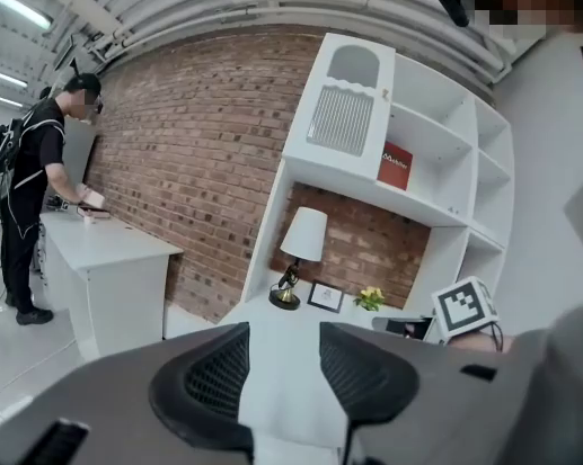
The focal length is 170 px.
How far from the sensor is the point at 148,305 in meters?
0.718

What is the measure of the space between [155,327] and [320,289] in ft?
3.354

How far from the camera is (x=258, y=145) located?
856mm

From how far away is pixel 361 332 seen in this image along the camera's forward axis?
0.074 meters

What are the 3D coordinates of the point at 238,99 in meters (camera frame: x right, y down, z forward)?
(-0.313, -0.814, 0.864)

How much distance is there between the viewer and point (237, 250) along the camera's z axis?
2.897 feet

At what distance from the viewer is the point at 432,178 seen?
0.689 meters

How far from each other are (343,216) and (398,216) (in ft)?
0.939

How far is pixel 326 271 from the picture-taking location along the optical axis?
828mm

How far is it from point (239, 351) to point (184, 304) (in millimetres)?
1147

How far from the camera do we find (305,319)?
588 mm

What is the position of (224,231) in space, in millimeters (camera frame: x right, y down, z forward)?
(-361, -7, 889)

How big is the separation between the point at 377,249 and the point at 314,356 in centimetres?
59.6

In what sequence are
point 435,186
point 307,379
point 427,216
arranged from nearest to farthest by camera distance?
point 307,379
point 427,216
point 435,186

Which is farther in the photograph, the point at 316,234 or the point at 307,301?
the point at 307,301

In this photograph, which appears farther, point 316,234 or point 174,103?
point 174,103

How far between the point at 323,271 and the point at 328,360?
0.763m

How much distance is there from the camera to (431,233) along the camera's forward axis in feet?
2.266

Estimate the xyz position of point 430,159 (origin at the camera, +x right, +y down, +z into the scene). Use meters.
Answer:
(0.676, -0.359, 0.674)

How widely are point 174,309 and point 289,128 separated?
4.277 feet

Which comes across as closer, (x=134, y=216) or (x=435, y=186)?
(x=435, y=186)

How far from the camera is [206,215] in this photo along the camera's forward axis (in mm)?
899

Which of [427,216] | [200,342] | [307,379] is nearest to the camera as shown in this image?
[200,342]
